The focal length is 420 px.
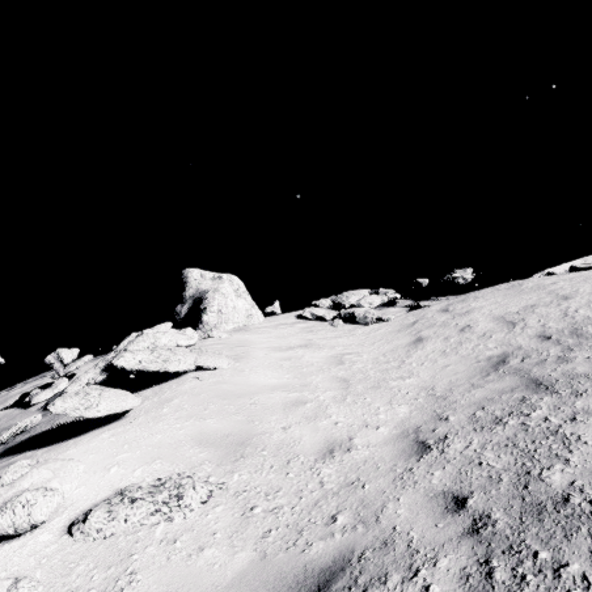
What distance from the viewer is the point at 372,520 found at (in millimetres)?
3790

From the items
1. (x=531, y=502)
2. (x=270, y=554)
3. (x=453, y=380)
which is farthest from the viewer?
(x=453, y=380)

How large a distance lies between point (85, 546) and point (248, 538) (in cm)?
145

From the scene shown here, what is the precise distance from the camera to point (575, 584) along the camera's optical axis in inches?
93.9

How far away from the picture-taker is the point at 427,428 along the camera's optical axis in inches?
216

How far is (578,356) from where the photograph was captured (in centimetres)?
660

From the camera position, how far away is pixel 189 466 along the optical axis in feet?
17.0

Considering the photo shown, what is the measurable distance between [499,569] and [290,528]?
2.00m

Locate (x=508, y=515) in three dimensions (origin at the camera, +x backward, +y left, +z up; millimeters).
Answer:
(-3196, -1609, -1637)

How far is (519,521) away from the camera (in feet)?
10.1

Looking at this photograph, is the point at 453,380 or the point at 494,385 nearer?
the point at 494,385

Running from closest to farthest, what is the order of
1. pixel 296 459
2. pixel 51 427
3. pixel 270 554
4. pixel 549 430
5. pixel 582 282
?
pixel 270 554 < pixel 549 430 < pixel 296 459 < pixel 51 427 < pixel 582 282

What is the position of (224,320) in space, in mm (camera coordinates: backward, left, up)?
(-14232, 2282, -766)

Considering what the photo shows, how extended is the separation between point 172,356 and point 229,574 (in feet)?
17.2

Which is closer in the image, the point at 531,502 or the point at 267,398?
the point at 531,502

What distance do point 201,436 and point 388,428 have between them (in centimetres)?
252

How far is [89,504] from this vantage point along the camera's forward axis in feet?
15.7

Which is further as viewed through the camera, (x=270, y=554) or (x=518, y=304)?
(x=518, y=304)

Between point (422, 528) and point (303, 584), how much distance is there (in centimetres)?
98

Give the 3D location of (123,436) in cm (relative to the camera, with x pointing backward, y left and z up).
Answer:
(-612, 229, -188)

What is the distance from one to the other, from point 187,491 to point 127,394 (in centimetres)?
265

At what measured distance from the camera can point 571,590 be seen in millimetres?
2363

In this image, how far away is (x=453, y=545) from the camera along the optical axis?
309cm
